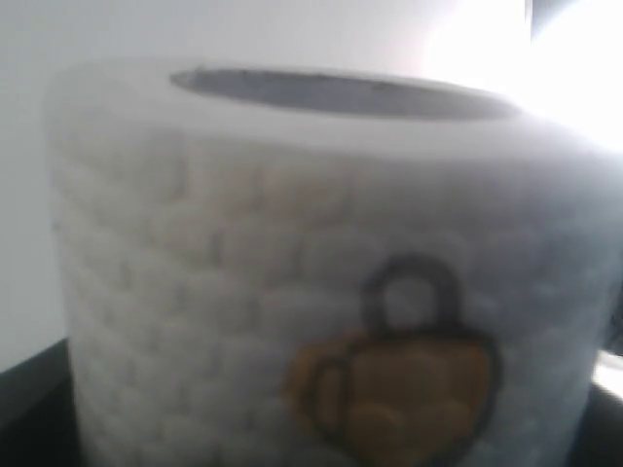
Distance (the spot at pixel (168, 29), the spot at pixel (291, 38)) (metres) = 0.15
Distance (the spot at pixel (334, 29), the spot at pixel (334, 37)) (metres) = 0.01
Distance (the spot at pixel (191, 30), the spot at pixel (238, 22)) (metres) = 0.06
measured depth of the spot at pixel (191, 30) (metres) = 0.45
